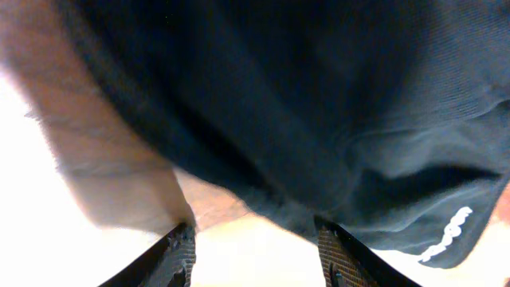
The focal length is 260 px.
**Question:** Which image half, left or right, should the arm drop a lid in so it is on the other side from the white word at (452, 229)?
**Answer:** Left

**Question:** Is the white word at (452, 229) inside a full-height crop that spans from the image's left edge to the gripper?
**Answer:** No

